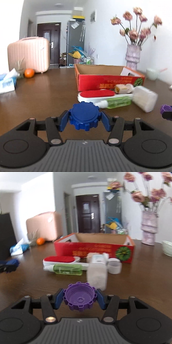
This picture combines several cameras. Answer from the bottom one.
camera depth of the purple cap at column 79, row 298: 12.3 cm
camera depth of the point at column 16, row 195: 247.9 cm
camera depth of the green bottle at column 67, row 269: 28.5 cm
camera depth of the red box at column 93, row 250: 37.3 cm
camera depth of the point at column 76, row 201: 436.5 cm
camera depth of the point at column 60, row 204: 295.2 cm
